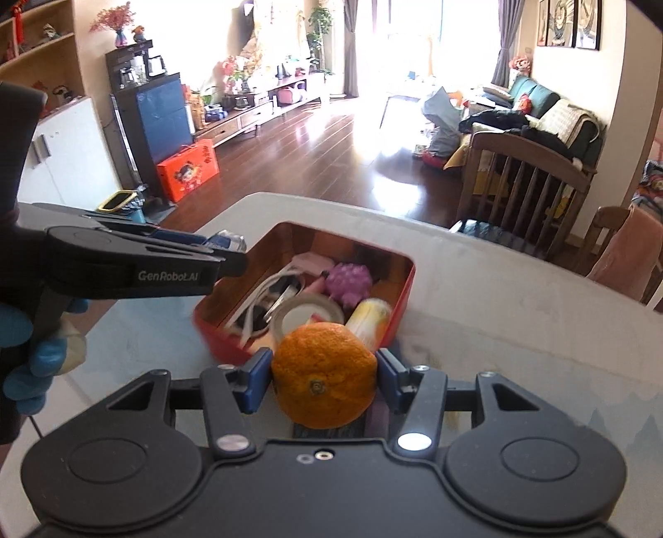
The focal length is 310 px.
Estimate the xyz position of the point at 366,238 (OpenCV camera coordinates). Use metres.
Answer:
(0.062, -0.068, 0.462)

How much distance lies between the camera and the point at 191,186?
2069 millimetres

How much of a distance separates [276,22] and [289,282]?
3717mm

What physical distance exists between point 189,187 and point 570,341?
233.0cm

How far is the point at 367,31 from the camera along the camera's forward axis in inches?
133.24

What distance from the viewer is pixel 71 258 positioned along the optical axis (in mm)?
86

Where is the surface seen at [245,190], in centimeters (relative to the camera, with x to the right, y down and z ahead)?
(-57.7, -67.2, 211.5)

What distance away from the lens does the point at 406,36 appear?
3.284 metres

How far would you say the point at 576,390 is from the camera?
26.2cm

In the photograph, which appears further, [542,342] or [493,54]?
[493,54]

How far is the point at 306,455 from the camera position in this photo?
0.055 meters

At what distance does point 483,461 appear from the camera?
0.047 metres

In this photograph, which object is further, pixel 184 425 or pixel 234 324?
pixel 234 324

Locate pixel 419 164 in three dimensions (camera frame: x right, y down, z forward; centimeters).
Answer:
(80.1, -100.9, 240.6)

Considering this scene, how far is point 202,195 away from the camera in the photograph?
2.078 metres

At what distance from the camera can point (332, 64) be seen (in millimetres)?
3596

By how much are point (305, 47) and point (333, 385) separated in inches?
173.41

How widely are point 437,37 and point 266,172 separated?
3.415 metres

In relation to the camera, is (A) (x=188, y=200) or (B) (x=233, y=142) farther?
(B) (x=233, y=142)

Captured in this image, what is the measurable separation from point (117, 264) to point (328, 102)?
4.556 meters

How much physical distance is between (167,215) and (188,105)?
0.970 m

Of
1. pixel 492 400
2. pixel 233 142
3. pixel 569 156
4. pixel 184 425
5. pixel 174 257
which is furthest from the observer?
pixel 233 142

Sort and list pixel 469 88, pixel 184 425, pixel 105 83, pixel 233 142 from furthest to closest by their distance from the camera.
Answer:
pixel 469 88 > pixel 233 142 > pixel 105 83 > pixel 184 425
